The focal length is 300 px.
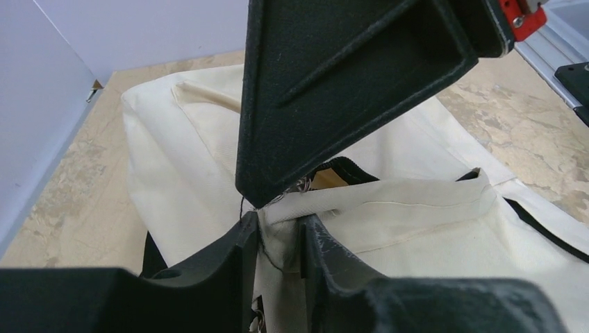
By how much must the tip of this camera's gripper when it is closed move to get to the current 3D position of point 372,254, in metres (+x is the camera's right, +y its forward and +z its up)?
(0.068, 0.095, -0.044)

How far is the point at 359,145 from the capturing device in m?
0.33

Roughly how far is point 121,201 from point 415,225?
0.35 m

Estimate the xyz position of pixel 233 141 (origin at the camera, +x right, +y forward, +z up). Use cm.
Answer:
(-4.5, 20.7, 1.9)

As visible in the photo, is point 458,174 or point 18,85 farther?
point 18,85

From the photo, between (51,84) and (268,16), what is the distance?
0.60 m

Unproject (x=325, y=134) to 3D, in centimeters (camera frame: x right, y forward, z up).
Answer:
(0.8, 9.3, 1.1)

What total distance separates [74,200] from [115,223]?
87 mm

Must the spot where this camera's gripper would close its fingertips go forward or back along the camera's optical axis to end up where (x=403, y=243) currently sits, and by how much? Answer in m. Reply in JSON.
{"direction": "forward", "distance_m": 0.105}

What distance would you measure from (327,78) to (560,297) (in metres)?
0.28

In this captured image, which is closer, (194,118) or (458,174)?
(194,118)

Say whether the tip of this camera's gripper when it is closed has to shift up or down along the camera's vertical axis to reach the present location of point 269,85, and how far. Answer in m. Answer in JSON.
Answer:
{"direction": "up", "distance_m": 0.050}

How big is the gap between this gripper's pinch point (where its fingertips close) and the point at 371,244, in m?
0.12

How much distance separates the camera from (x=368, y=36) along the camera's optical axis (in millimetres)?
78

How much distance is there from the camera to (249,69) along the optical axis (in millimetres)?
85

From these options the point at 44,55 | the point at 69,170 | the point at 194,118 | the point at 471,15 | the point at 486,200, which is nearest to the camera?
the point at 471,15

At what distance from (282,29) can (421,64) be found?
0.133 feet

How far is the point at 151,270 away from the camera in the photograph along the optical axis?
11.76 inches

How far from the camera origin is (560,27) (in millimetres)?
459

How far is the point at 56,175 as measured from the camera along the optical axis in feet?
1.40

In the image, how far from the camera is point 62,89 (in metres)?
0.52

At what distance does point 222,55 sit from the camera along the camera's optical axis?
56.7 centimetres

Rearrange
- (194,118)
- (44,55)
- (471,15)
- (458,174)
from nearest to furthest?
(471,15) < (194,118) < (458,174) < (44,55)

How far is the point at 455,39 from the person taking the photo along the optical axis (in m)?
0.07

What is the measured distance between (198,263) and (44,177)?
499 mm

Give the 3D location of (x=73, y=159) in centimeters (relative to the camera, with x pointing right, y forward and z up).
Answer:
(-33.9, 44.3, 1.4)

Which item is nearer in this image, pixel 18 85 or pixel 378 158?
pixel 378 158
